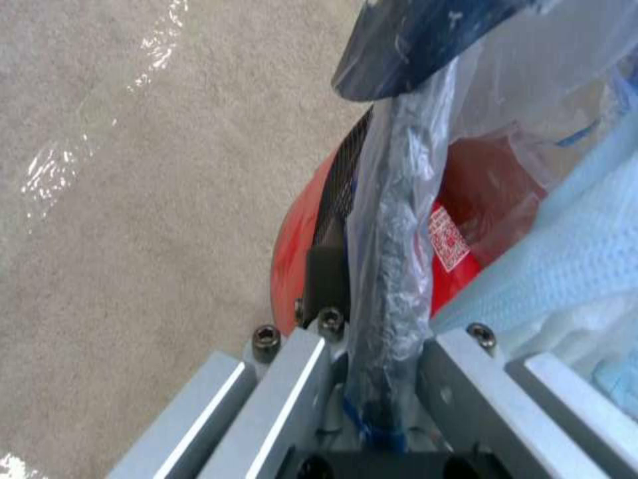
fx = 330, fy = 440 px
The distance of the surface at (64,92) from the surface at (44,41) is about 5.2 centimeters.
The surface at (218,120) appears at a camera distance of 44.9 centimeters.
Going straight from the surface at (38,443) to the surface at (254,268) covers 25.0 centimeters.
